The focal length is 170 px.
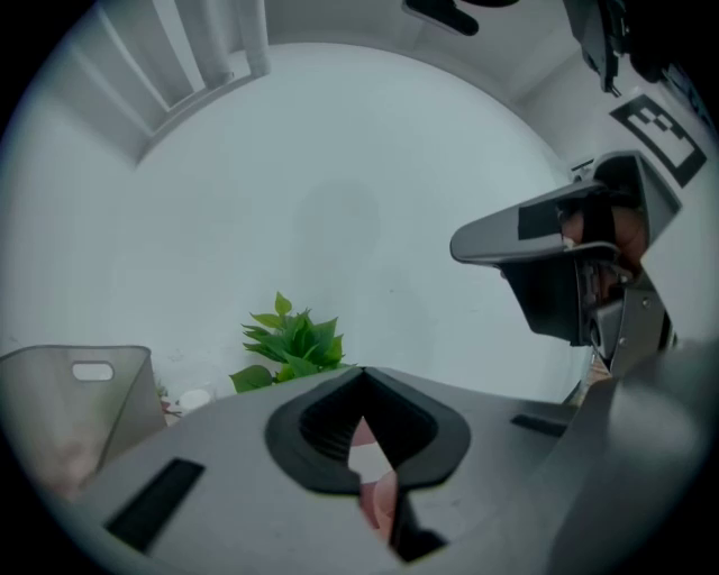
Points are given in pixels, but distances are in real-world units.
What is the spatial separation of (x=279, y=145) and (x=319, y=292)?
1.519 feet

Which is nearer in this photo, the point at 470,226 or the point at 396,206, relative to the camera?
the point at 470,226

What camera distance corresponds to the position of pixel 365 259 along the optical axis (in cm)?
42.7

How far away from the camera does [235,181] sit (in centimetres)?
36.3

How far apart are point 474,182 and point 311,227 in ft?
2.085

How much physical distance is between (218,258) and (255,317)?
0.227 m

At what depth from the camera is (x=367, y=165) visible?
0.442 metres

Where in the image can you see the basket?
(69,404)

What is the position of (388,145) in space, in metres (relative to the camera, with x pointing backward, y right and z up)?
(-0.460, 0.081, 0.465)

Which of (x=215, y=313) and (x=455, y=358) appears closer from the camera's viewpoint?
(x=215, y=313)

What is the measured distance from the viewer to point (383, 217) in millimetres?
443

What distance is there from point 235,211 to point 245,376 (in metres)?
0.400

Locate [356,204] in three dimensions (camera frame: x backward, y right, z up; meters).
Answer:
(-0.429, -0.018, 0.220)

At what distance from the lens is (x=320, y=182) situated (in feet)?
1.351

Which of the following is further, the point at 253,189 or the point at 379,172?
the point at 379,172

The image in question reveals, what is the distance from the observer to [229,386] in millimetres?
332

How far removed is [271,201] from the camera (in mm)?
384

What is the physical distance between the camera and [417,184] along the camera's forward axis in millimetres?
473
